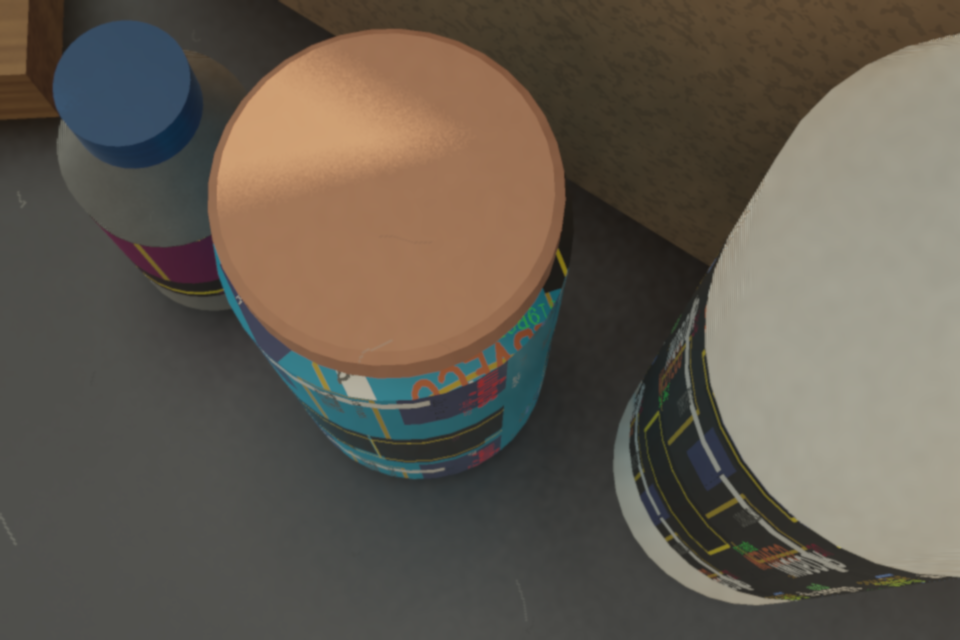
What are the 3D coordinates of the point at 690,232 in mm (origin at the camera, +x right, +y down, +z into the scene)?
(60, -25, 352)

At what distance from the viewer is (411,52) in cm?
22.9

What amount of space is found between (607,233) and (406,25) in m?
0.084

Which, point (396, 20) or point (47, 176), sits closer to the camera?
point (396, 20)

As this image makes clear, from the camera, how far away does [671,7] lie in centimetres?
25.5

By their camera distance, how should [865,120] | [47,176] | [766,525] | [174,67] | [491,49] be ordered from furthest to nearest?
[47,176], [491,49], [174,67], [766,525], [865,120]

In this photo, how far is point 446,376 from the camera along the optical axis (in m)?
0.232

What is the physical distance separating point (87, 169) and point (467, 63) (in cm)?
10.6

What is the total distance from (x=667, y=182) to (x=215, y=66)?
0.121 meters

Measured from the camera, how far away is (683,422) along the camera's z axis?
0.764 ft

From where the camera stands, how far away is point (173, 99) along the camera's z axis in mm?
270

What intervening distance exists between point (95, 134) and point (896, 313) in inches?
7.24

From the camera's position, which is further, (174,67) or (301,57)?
(174,67)

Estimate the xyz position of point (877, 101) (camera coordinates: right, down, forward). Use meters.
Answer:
(0.051, -0.028, 0.160)

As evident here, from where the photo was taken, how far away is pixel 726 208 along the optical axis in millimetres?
324

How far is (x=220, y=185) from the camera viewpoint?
22.3 cm

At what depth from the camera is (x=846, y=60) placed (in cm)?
23.4
